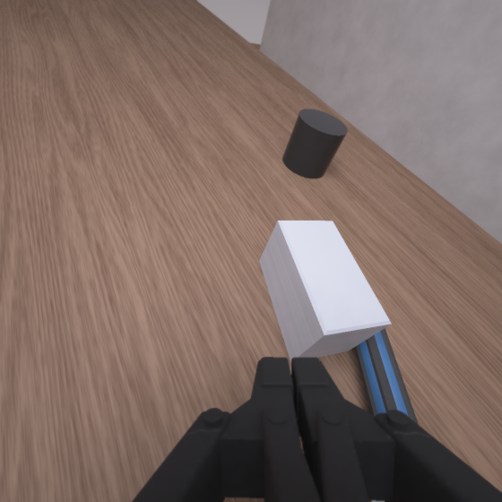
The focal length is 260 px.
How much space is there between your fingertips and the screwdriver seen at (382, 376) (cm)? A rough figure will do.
7 centimeters.
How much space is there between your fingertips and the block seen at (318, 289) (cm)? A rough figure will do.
5 centimeters.
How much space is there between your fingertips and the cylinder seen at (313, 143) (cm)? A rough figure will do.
22 centimeters.
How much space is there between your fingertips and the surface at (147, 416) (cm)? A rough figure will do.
7 centimeters.
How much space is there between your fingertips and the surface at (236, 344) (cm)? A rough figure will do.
6 centimeters.
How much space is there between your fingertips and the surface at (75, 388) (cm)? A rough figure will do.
10 centimeters.
